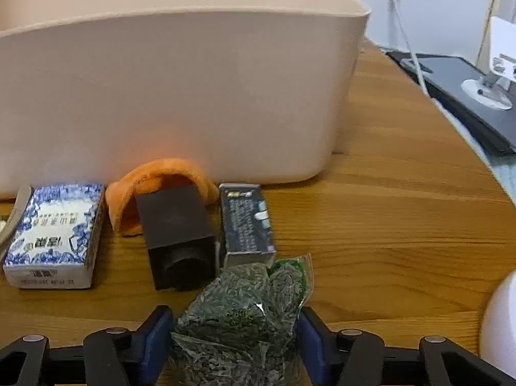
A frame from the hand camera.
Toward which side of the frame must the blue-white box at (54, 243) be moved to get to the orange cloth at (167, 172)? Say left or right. Right.
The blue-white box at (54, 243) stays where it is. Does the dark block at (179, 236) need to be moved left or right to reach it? Left.
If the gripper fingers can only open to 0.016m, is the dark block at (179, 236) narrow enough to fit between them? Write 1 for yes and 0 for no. 0
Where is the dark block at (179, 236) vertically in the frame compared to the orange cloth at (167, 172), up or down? Down.
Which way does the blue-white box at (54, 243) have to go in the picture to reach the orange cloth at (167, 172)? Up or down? Up.
